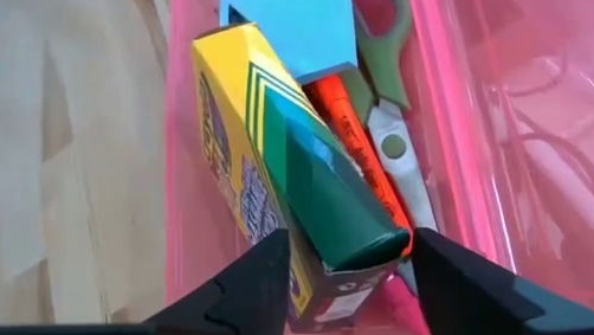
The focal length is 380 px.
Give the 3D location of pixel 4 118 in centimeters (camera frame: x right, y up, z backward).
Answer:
(-23.8, 3.9, -32.4)

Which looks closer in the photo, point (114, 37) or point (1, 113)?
point (114, 37)

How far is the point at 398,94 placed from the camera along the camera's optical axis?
0.180 metres

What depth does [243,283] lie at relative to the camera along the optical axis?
71 millimetres

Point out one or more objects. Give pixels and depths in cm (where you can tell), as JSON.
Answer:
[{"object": "clear pink tray", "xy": [182, 201]}, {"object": "yellow-green crayon box", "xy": [278, 142]}, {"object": "green-handled scissors", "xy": [391, 36], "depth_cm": 18.9}, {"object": "orange-red pen", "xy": [348, 118], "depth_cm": 17.1}]

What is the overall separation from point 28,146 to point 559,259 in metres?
0.347

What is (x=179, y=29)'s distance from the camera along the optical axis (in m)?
0.263

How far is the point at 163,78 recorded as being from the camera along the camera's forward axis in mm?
257

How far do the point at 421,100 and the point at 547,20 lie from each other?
63 millimetres

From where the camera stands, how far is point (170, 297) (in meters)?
0.208

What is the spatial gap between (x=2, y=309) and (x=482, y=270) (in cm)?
30.9

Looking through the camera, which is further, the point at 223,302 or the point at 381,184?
the point at 381,184

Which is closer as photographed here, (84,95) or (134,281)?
(134,281)

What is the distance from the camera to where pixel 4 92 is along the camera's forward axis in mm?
335

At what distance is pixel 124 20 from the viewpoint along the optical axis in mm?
292

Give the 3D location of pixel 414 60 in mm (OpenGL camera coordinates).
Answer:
(58, 52, -186)

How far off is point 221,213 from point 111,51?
166 mm

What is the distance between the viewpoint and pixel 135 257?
0.227 meters
